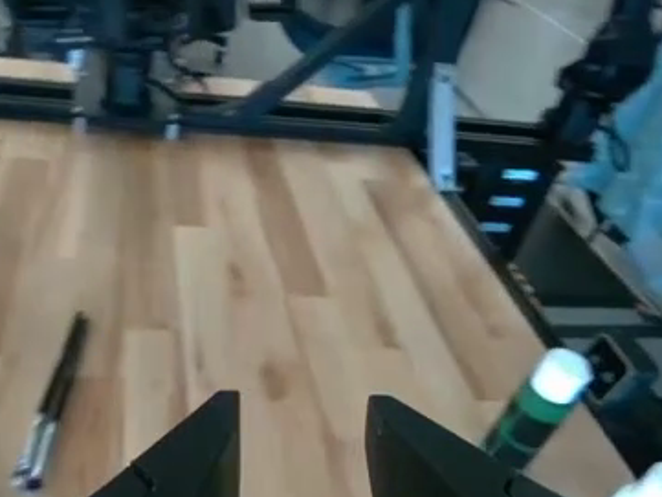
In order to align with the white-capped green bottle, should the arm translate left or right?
right
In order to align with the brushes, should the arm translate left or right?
left
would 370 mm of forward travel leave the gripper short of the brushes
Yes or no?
no
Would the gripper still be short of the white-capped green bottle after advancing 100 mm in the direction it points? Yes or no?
yes
